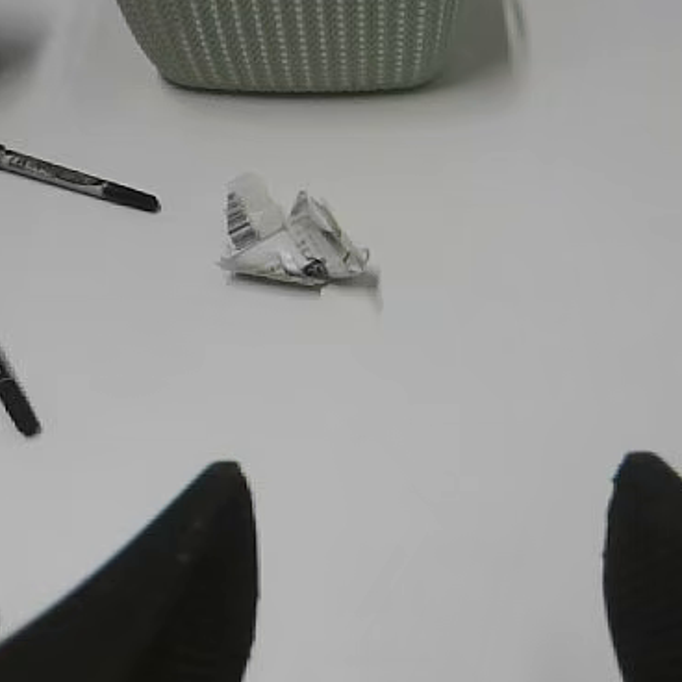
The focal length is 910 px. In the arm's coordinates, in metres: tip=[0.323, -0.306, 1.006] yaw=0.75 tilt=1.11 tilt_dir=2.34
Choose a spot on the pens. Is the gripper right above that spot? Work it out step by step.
Pens: pixel (41, 169)
Where the gripper would land: below the image
Error right in the image ≈ -0.203 m
Error up in the image ≈ 0.310 m
Image right, in the arm's axes = (cos(yaw), sin(yaw)) = (cos(0.75), sin(0.75)) = (0.732, 0.682)
Image up, in the arm's axes = (-sin(yaw), cos(yaw)) = (-0.682, 0.732)
Move = error right · image right + error up · image up = -0.203 · (0.732, 0.682) + 0.310 · (-0.682, 0.732) = (-0.360, 0.088) m
Goal = tip + move = (0.323, -0.306) + (-0.360, 0.088) = (-0.037, -0.218) m
Distance to move = √((-0.360)² + 0.088²) = 0.371 m
Lined up (within 0.02 m)? 0.371 ≥ 0.02, so no
